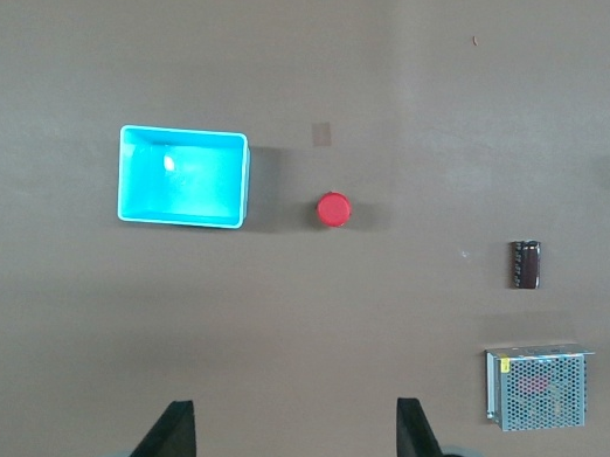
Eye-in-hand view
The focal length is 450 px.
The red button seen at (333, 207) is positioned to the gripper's right.
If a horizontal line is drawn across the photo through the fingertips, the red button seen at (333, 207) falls above it.
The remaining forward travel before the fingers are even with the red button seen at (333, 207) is 36.2 cm.
